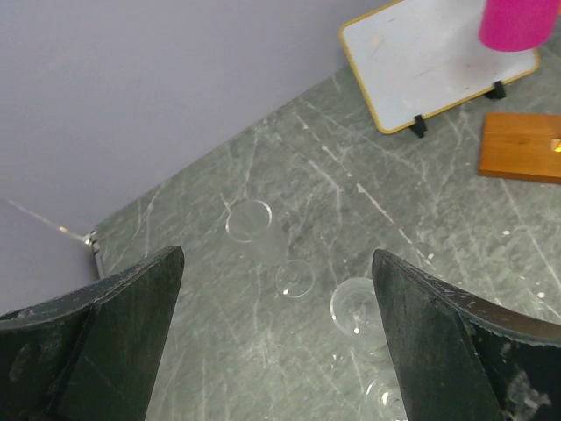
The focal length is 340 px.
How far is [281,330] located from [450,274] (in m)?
0.262

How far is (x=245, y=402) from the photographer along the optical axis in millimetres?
490

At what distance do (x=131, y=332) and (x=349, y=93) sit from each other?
70.7 cm

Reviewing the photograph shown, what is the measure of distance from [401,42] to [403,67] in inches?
1.75

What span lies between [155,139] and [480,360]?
2.267ft

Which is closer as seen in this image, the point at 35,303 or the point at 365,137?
the point at 35,303

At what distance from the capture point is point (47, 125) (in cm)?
56.1

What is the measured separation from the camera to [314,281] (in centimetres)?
54.6

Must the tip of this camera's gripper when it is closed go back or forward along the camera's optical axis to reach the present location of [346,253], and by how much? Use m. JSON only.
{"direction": "forward", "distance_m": 0.404}

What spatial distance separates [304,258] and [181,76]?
1.264 ft

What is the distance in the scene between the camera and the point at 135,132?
0.643 meters

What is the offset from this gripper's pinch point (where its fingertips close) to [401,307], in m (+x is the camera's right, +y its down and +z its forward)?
(0.039, 0.013, -0.035)

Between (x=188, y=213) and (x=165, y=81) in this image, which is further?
(x=188, y=213)

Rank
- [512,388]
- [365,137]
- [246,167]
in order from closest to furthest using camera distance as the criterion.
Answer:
[512,388] → [365,137] → [246,167]

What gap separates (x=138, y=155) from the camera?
0.681m

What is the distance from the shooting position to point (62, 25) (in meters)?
0.475

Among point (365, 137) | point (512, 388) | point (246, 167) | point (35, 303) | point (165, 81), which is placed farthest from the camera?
point (246, 167)

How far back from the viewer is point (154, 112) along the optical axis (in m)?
0.633

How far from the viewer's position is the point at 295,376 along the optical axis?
48.7 cm

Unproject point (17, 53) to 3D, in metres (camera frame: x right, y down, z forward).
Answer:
(-0.367, -0.223, 0.474)

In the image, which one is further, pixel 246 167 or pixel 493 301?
pixel 246 167

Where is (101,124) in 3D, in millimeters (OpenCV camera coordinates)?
(-315, -155, 602)

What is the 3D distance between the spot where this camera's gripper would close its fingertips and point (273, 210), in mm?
484

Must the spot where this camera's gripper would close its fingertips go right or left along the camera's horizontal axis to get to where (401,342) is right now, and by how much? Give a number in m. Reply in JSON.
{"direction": "right", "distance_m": 0.039}

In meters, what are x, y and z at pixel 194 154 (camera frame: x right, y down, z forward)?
(-0.185, -0.125, 0.742)

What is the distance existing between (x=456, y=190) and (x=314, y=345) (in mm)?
331

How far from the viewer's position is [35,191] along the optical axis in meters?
0.633
